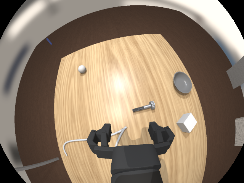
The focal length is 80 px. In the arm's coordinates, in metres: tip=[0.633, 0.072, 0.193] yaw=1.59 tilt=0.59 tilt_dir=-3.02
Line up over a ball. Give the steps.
Ball: pixel (81, 69)
Where the gripper would land: (130, 124)
Gap right in the picture ≈ -0.165 m
Gap up in the picture ≈ 0.185 m
Picture right, in the arm's axes = (cos(yaw), sin(yaw)) = (cos(1.59), sin(1.59)) = (-0.019, 1.000)
Picture up, in the arm's axes = (-sin(yaw), cos(yaw)) = (-1.000, -0.019)
Move = gap right × picture right + gap up × picture up = -0.165 × (-0.019, 1.000) + 0.185 × (-1.000, -0.019) = (-0.182, -0.169) m
New position = tip + move = (0.633, 0.072) + (-0.182, -0.169) = (0.451, -0.097) m
Length of the move = √((-0.182)² + (-0.169)²) = 0.248 m
Lined up before the move (within 0.02 m)? 0.248 ≥ 0.02, so no
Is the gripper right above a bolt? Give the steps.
Bolt: pixel (151, 105)
Where the gripper would land: (130, 124)
Gap right in the picture ≈ 0.062 m
Gap up in the picture ≈ 0.047 m
Picture right, in the arm's axes = (cos(yaw), sin(yaw)) = (cos(1.59), sin(1.59)) = (-0.019, 1.000)
Picture up, in the arm's axes = (-sin(yaw), cos(yaw)) = (-1.000, -0.019)
Move = gap right × picture right + gap up × picture up = 0.062 × (-0.019, 1.000) + 0.047 × (-1.000, -0.019) = (-0.048, 0.061) m
New position = tip + move = (0.633, 0.072) + (-0.048, 0.061) = (0.585, 0.133) m
Length of the move = √((-0.048)² + 0.061²) = 0.078 m
Lined up (within 0.02 m)? 0.078 ≥ 0.02, so no
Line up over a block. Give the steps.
Block: pixel (186, 123)
Where the gripper would land: (130, 124)
Gap right in the picture ≈ 0.161 m
Gap up in the picture ≈ -0.016 m
Picture right, in the arm's axes = (cos(yaw), sin(yaw)) = (cos(1.59), sin(1.59)) = (-0.019, 1.000)
Picture up, in the arm's axes = (-sin(yaw), cos(yaw)) = (-1.000, -0.019)
Move = gap right × picture right + gap up × picture up = 0.161 × (-0.019, 1.000) + (-0.016) × (-1.000, -0.019) = (0.013, 0.161) m
New position = tip + move = (0.633, 0.072) + (0.013, 0.161) = (0.646, 0.233) m
Length of the move = √(0.013² + 0.161²) = 0.162 m
Lined up before the move (within 0.02 m)? 0.162 ≥ 0.02, so no
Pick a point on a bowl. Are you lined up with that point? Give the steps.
Bowl: pixel (182, 82)
Where the gripper would land: (130, 124)
Gap right in the picture ≈ 0.201 m
Gap up in the picture ≈ 0.121 m
Picture right, in the arm's axes = (cos(yaw), sin(yaw)) = (cos(1.59), sin(1.59)) = (-0.019, 1.000)
Picture up, in the arm's axes = (-sin(yaw), cos(yaw)) = (-1.000, -0.019)
Move = gap right × picture right + gap up × picture up = 0.201 × (-0.019, 1.000) + 0.121 × (-1.000, -0.019) = (-0.125, 0.199) m
New position = tip + move = (0.633, 0.072) + (-0.125, 0.199) = (0.508, 0.271) m
Length of the move = √((-0.125)² + 0.199²) = 0.235 m
Lined up (within 0.02 m)? 0.235 ≥ 0.02, so no
